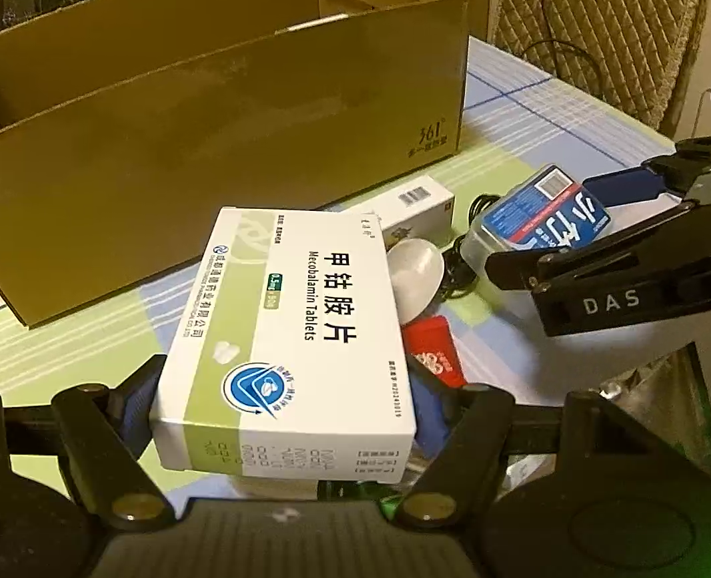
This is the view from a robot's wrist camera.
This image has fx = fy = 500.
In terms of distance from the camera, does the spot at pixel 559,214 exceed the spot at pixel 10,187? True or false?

True.

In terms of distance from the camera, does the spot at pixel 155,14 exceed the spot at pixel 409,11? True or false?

True.

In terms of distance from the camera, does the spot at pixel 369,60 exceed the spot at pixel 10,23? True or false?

False.

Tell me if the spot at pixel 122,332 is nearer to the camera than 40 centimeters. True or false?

True.

